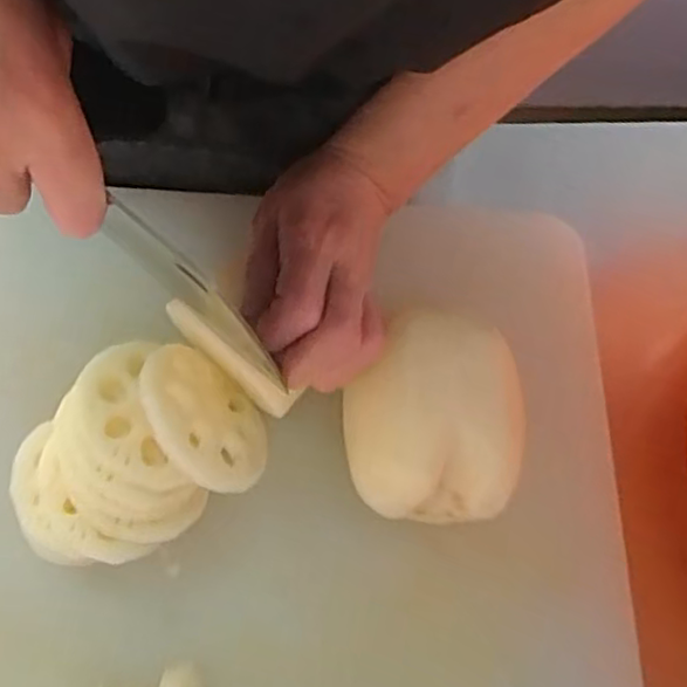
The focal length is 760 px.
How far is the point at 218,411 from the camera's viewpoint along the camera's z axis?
357 mm

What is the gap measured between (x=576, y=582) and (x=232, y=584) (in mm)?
169

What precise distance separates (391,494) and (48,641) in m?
0.169

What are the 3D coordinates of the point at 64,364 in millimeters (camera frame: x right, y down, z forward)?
(-141, 11, 373)

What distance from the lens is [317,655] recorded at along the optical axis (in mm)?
374

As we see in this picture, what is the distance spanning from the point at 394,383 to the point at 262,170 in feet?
0.440

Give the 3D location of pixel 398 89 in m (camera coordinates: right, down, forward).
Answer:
(0.026, -0.120, 0.354)

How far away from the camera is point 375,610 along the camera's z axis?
388 millimetres

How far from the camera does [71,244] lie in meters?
0.381

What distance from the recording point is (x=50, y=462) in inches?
13.47

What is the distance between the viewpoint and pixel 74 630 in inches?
13.74

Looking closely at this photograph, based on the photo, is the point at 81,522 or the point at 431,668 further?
the point at 431,668

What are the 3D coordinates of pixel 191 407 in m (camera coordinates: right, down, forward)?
(-0.070, 0.029, 0.346)

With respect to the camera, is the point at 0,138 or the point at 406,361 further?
the point at 406,361

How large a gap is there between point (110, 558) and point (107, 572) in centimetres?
2.2

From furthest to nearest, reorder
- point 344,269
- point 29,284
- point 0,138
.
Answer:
point 29,284
point 344,269
point 0,138

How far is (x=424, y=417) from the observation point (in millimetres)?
332

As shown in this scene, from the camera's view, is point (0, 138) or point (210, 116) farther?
point (210, 116)

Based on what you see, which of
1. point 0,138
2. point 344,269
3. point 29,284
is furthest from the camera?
point 29,284

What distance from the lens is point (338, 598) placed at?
0.385 m

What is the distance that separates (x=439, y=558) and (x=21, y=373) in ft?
0.755

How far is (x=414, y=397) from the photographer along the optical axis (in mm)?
334

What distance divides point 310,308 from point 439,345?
2.75 inches
